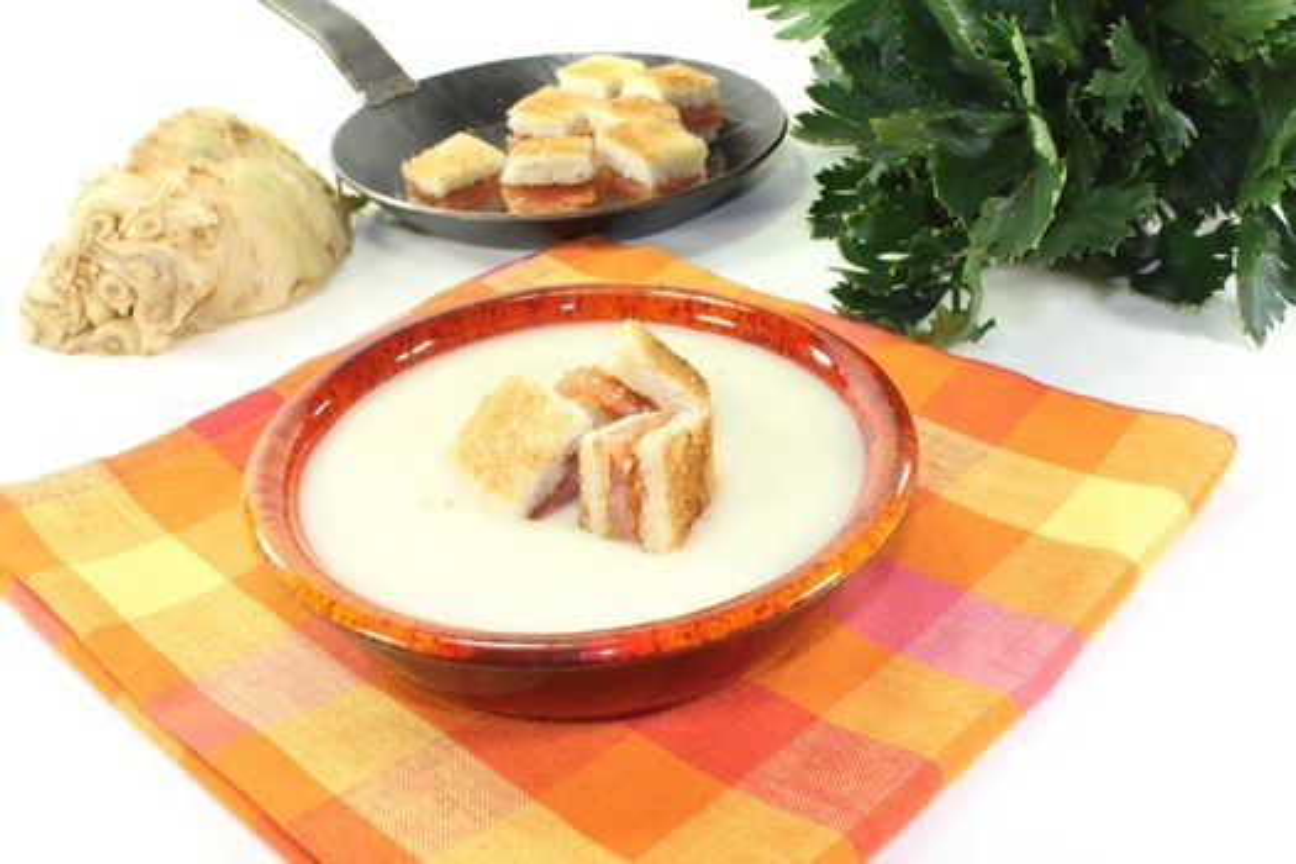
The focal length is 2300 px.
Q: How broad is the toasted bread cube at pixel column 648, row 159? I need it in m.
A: Probably around 0.028m.
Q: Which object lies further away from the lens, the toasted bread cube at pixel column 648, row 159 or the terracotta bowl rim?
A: The toasted bread cube is further away.
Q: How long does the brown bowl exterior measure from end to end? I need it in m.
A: 0.160m.
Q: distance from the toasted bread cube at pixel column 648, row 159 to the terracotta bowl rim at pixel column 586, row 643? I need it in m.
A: Roughly 0.359m.
